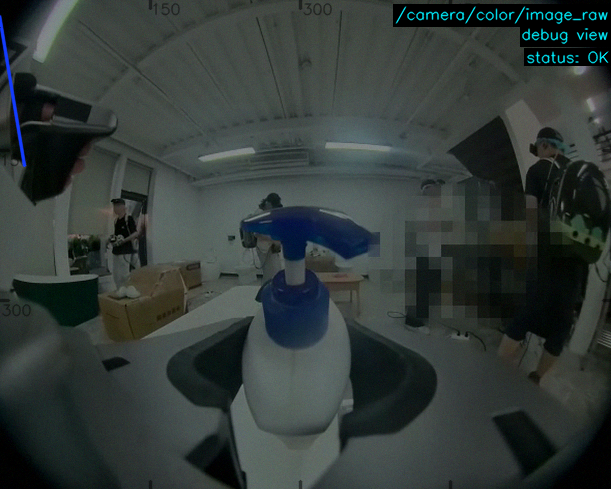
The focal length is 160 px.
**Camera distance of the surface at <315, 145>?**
2.70 m

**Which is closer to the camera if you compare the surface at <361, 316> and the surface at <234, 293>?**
the surface at <234, 293>

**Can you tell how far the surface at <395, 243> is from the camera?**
3.45 m

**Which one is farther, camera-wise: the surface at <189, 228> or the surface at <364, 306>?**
the surface at <189, 228>

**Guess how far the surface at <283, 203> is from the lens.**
3.58 m

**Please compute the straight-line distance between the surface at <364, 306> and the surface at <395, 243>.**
2.09 m

